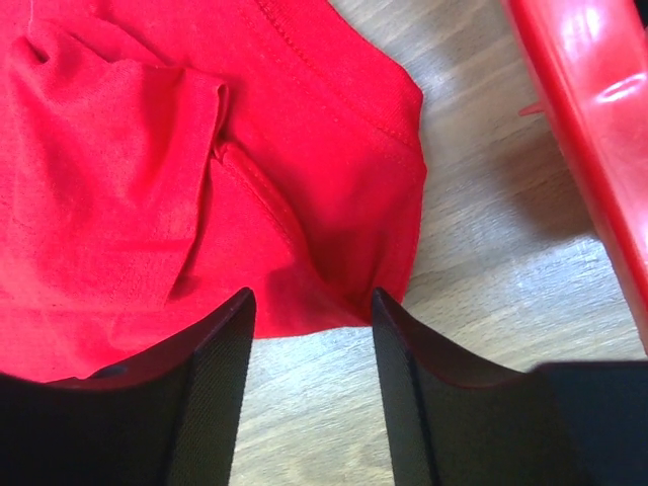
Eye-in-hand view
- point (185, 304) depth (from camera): 17.0 centimeters.
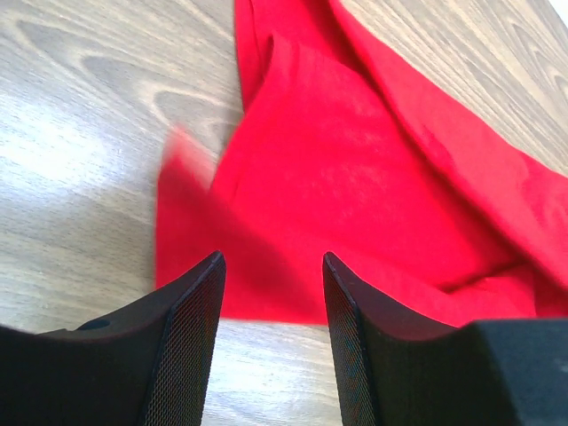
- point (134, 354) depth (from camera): 6.3 centimeters.
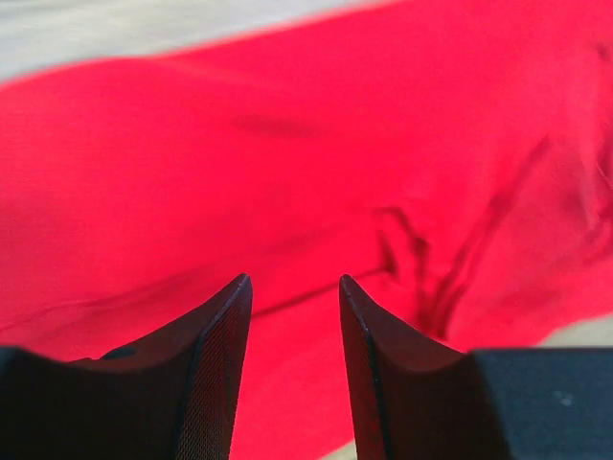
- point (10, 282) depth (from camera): 16.6 centimeters.
